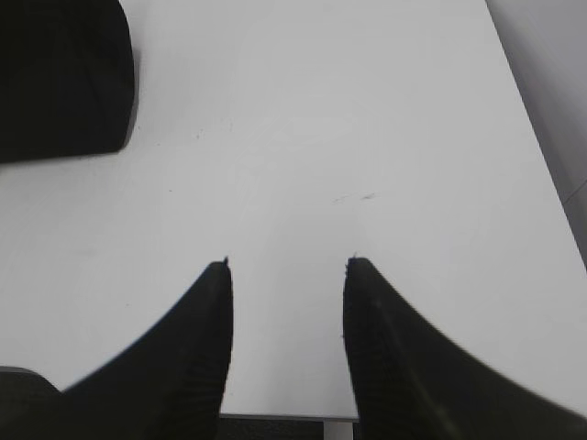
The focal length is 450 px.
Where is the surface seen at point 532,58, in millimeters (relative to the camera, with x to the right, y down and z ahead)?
(266, -163, 510)

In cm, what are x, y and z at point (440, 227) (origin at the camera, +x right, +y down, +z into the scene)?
(11.9, 2.0, 37.0)

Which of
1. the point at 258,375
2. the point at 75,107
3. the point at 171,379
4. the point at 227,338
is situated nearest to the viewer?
the point at 171,379

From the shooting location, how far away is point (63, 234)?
0.357m

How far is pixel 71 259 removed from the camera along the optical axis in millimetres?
345

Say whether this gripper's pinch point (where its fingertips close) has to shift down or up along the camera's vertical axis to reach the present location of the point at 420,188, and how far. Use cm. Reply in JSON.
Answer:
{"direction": "up", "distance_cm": 3.8}

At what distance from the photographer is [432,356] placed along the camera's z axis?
7.6 centimetres

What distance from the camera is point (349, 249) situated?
14.01 inches

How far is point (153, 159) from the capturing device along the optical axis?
0.400 metres

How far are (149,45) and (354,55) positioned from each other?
0.220 m

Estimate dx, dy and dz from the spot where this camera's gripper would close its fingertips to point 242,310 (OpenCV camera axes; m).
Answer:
(-0.037, 0.052, 0.205)

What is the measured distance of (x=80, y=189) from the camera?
15.00 inches

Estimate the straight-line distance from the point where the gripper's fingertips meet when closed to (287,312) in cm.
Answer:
21.2

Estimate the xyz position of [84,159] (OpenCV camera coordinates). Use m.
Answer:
(-0.185, -0.038, 0.398)

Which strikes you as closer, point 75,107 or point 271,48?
point 75,107

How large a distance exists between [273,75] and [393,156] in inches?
5.97

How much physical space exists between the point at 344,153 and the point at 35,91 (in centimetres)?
25.5

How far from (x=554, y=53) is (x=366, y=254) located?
12.84 inches

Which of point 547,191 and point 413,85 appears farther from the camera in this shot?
point 413,85

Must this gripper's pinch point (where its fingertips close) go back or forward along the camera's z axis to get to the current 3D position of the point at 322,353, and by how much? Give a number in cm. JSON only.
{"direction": "forward", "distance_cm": 19.1}

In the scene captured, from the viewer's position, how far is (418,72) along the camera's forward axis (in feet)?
1.546

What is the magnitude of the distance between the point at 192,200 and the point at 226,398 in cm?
15.9

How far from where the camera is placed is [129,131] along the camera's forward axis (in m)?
0.418

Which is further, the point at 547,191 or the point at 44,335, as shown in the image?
the point at 547,191

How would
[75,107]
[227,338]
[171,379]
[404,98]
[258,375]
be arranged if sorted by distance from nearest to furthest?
[171,379], [227,338], [258,375], [75,107], [404,98]

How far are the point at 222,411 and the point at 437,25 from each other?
455mm

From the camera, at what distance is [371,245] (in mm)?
358
